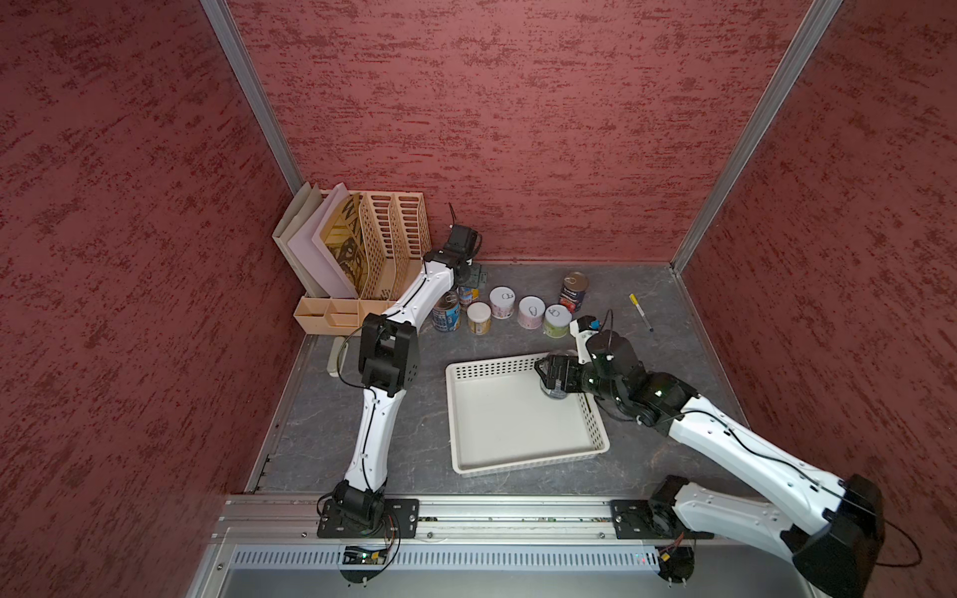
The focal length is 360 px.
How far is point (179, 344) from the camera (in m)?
0.652
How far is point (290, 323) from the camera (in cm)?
101.0
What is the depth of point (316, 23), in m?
0.740
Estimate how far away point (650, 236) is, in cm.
119.1
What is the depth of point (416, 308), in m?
0.644
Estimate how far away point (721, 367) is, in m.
1.044
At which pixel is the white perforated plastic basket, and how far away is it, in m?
(502, 417), 0.901 m
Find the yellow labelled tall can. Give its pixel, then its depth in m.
(469, 293), 1.041 m
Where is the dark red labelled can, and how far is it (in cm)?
(575, 282), 103.9 cm
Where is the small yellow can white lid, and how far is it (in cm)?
(479, 313), 101.3 cm
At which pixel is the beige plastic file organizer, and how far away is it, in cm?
(398, 224), 110.1 cm
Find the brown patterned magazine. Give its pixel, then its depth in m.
(342, 234), 0.984 m
